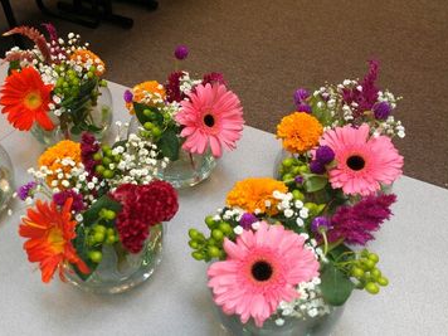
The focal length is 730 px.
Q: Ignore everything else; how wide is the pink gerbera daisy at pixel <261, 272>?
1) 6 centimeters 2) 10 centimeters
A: 2) 10 centimeters
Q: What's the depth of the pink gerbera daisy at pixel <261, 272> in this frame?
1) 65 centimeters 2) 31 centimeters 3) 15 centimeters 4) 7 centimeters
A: 1) 65 centimeters
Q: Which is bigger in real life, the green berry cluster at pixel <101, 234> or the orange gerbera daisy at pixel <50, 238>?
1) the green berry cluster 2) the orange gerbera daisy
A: 2) the orange gerbera daisy
